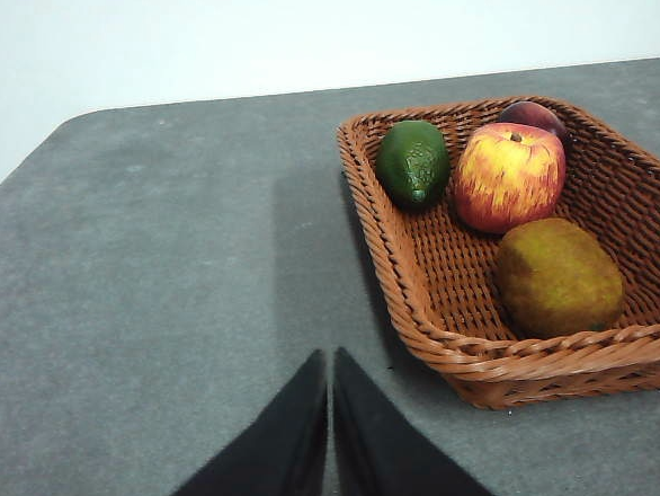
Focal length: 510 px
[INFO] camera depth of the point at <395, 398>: 0.259 m
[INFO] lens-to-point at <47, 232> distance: 0.424 m
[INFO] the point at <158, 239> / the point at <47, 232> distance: 0.100 m
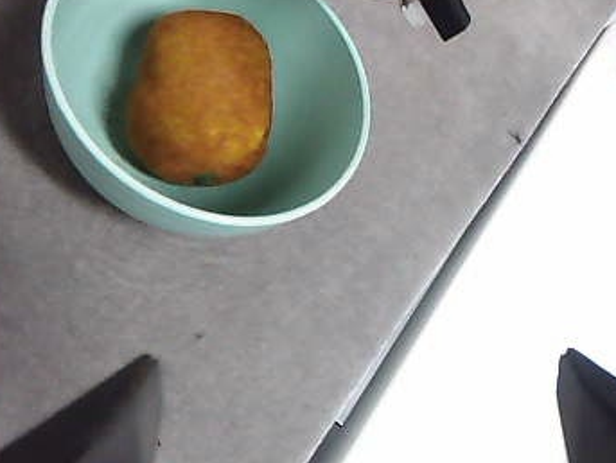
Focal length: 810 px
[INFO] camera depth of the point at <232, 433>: 0.313 m
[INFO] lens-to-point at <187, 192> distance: 0.329 m
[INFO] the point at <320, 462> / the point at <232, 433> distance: 0.039 m
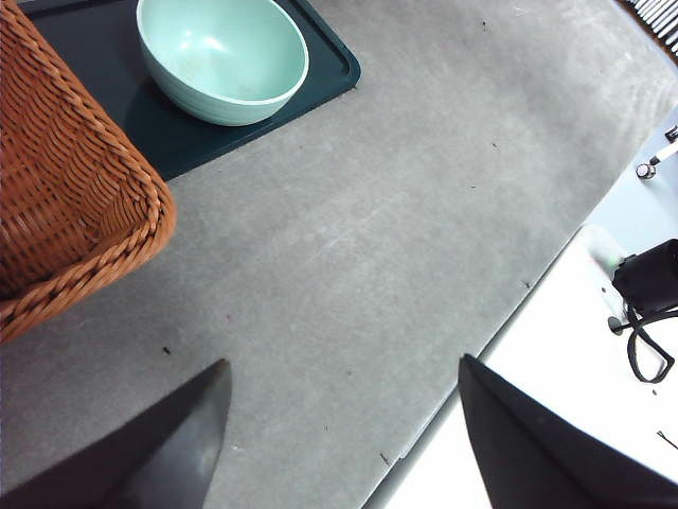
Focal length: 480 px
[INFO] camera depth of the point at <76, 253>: 0.288 m
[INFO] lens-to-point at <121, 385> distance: 0.278 m
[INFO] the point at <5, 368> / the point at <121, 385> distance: 0.058 m
